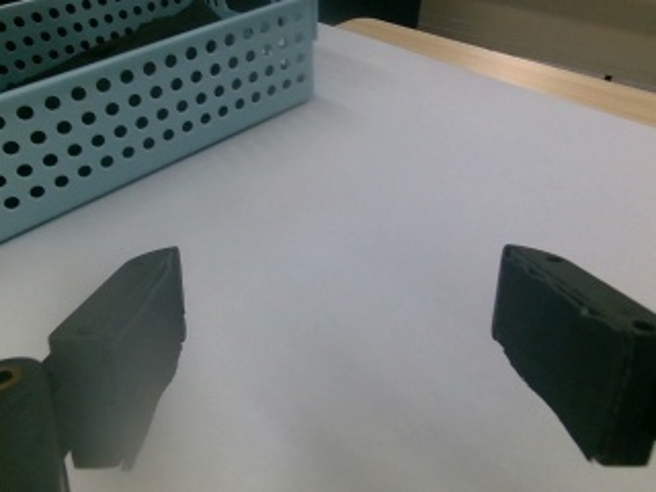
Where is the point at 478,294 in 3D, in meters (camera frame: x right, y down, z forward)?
(0.073, 0.024, 0.223)

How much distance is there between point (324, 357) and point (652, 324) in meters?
0.146

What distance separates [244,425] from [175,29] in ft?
1.228

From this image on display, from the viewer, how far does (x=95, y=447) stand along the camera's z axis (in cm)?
6.6

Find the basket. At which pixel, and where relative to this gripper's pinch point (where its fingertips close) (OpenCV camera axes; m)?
(121,113), offset (-0.129, -0.088, 0.154)

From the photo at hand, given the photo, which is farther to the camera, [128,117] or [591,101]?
[591,101]

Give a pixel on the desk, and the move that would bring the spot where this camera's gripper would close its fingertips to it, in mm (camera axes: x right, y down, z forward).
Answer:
(359, 247), offset (15, -6, 136)

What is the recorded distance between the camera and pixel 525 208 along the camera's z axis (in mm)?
267

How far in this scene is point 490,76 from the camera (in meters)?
0.387

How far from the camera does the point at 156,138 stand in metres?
0.292

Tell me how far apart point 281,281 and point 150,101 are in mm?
147

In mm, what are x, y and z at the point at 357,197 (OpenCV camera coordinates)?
(18, -30, 280)

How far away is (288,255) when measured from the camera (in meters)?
0.247

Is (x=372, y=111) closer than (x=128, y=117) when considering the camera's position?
No

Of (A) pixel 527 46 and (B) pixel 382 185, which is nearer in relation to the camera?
(B) pixel 382 185

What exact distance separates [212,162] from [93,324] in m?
0.264

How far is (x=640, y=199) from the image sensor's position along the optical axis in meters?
0.267

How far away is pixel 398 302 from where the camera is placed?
22.1 centimetres

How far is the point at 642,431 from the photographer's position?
72mm
